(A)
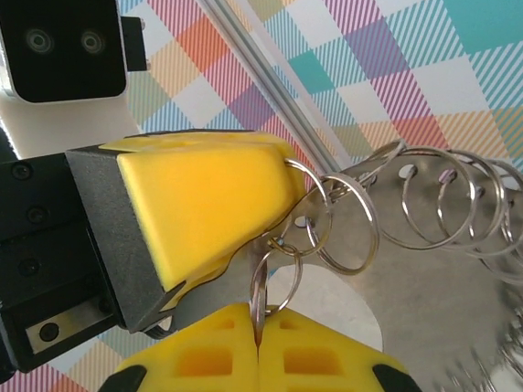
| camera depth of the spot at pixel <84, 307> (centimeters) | 12.3 |
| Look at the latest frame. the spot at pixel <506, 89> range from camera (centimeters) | 46.3 |
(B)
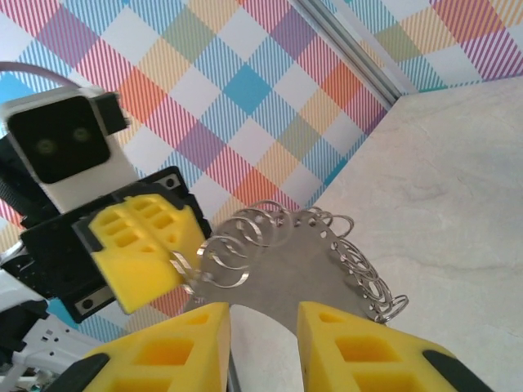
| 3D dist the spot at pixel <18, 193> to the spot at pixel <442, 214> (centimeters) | 49.9 |
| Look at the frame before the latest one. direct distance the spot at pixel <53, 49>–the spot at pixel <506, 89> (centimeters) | 52.4 |
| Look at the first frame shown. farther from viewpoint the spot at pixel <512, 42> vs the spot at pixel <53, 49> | spot at pixel <512, 42> |
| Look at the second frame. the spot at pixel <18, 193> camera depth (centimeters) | 23.4 |
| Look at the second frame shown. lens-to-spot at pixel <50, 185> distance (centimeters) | 17.8 |
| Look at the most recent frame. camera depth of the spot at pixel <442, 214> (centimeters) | 46.1 |
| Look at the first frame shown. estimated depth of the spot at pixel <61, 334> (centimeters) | 11.8 |
